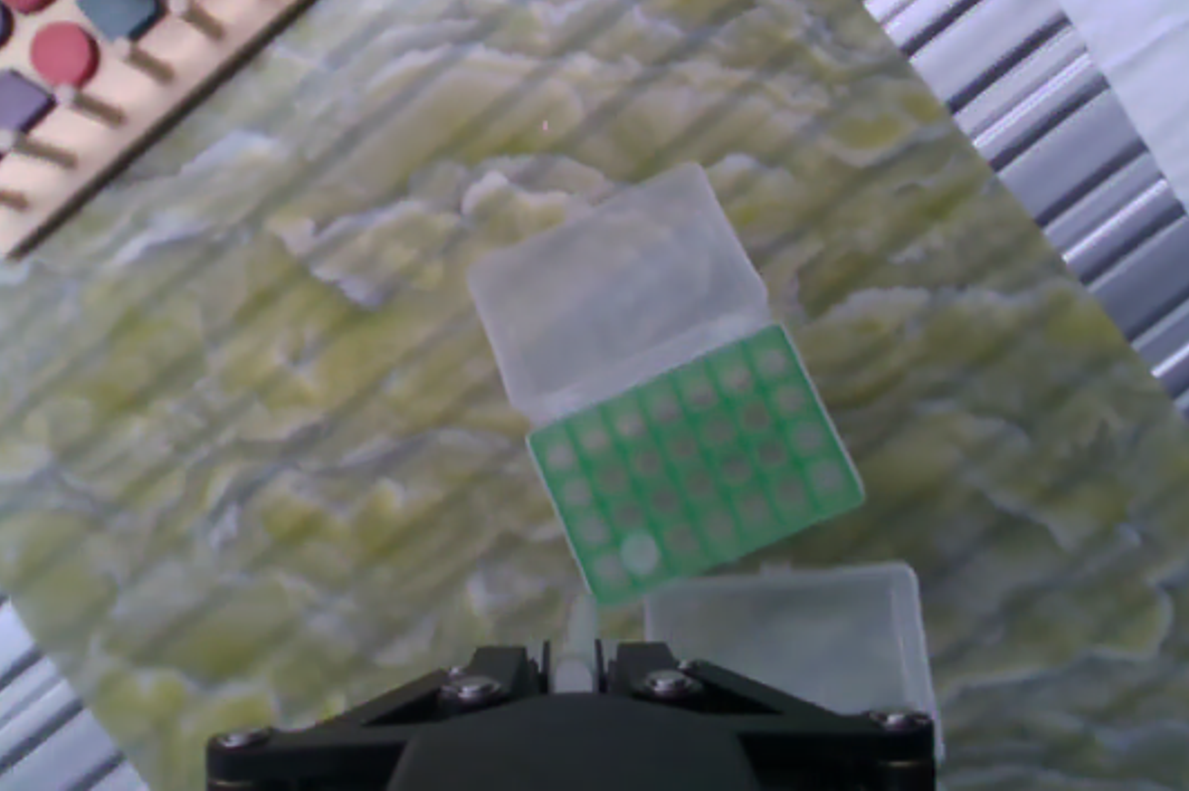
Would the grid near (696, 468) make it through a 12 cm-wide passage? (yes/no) yes
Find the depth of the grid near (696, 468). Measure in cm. 43.5 cm
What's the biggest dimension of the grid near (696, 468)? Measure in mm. 122 mm
